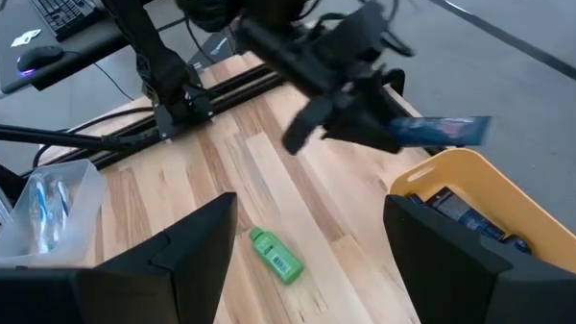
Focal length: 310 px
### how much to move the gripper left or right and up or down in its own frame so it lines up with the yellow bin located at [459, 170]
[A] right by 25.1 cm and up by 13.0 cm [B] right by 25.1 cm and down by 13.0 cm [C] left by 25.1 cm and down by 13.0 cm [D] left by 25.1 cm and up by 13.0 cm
B

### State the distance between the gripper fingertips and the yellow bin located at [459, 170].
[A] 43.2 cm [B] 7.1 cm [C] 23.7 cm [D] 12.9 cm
A

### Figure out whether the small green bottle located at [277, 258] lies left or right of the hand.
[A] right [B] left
B

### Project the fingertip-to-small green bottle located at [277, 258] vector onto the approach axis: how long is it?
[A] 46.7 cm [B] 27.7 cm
B

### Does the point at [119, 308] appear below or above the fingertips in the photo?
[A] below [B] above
A

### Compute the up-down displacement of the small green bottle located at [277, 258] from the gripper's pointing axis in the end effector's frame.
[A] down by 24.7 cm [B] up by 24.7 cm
A

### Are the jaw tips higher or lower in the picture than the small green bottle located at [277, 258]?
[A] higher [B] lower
A

